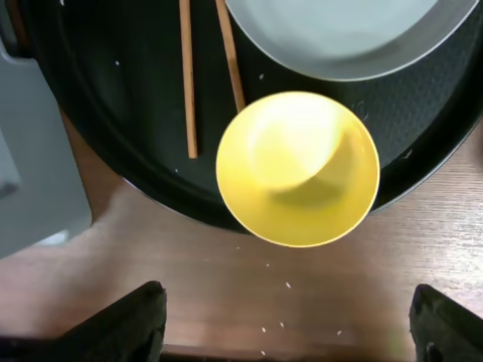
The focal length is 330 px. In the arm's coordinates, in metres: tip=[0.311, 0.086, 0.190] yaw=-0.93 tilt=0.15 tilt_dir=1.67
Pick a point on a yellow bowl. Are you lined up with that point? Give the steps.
Yellow bowl: at (298, 167)
Spot straight below the gripper: (316, 143)
Offset right in the picture ≈ -0.015 m
Offset up in the picture ≈ -0.021 m
Picture right, in the arm's axes = (cos(yaw), sin(yaw)) = (cos(-0.93), sin(-0.93)) = (0.598, -0.802)
Picture up, in the arm's axes = (-sin(yaw), cos(yaw)) = (0.802, 0.598)
Move = offset right × picture right + offset up × picture up = -0.015 × (0.598, -0.802) + (-0.021) × (0.802, 0.598) = (-0.026, -0.001) m
Target = tip + move = (0.311, 0.086) + (-0.026, -0.001) = (0.285, 0.085) m
Distance to move = √((-0.026)² + (-0.001)²) = 0.026 m
Lined up (within 0.02 m)? 0.026 ≥ 0.02, so no
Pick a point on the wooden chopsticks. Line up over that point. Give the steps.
Wooden chopsticks: at (186, 80)
Spot straight below the gripper: (316, 143)
Offset right in the picture ≈ -0.107 m
Offset up in the picture ≈ 0.051 m
Picture right, in the arm's axes = (cos(yaw), sin(yaw)) = (cos(-0.93), sin(-0.93)) = (0.598, -0.802)
Picture up, in the arm's axes = (-sin(yaw), cos(yaw)) = (0.802, 0.598)
Move = offset right × picture right + offset up × picture up = -0.107 × (0.598, -0.802) + 0.051 × (0.802, 0.598) = (-0.023, 0.116) m
Target = tip + move = (0.311, 0.086) + (-0.023, 0.116) = (0.288, 0.202) m
Distance to move = √((-0.023)² + 0.116²) = 0.118 m
Lined up already (within 0.02 m)? 0.118 ≥ 0.02, so no
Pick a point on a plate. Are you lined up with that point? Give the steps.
Plate: at (349, 35)
Spot straight below the gripper: (316, 143)
Offset right in the picture ≈ 0.022 m
Offset up in the picture ≈ 0.083 m
Picture right, in the arm's axes = (cos(yaw), sin(yaw)) = (cos(-0.93), sin(-0.93)) = (0.598, -0.802)
Picture up, in the arm's axes = (-sin(yaw), cos(yaw)) = (0.802, 0.598)
Move = offset right × picture right + offset up × picture up = 0.022 × (0.598, -0.802) + 0.083 × (0.802, 0.598) = (0.080, 0.032) m
Target = tip + move = (0.311, 0.086) + (0.080, 0.032) = (0.391, 0.118) m
Distance to move = √(0.080² + 0.032²) = 0.086 m
Lined up (within 0.02 m)? 0.086 ≥ 0.02, so no
